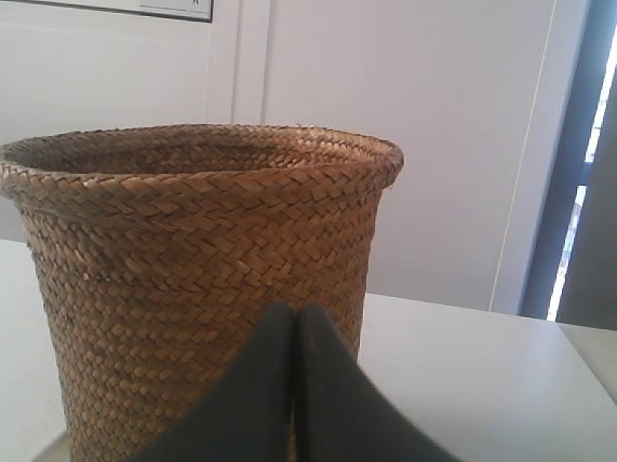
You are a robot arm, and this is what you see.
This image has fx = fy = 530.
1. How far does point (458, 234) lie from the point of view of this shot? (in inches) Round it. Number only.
39
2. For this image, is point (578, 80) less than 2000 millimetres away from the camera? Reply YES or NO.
YES
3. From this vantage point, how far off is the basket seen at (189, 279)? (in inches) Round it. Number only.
10
